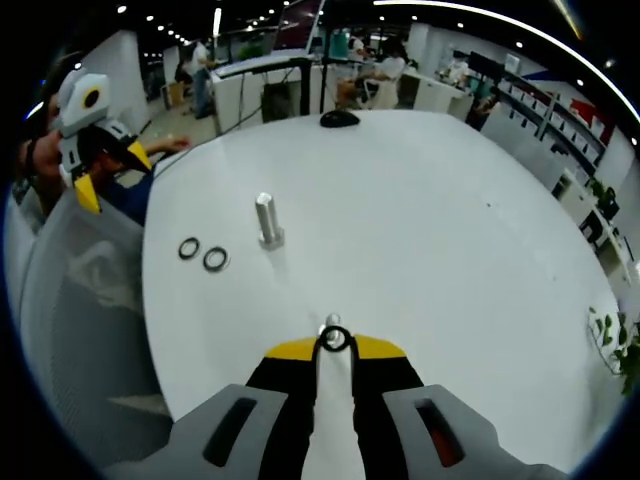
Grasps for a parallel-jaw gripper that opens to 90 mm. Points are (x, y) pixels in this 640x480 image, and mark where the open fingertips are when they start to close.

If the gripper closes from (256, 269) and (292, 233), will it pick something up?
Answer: No

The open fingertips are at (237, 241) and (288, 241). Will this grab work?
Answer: No

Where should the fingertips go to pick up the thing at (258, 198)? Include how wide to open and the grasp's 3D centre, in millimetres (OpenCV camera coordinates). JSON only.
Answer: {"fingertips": [[242, 230], [292, 210]], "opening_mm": 60, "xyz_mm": [-65, -26, 223]}

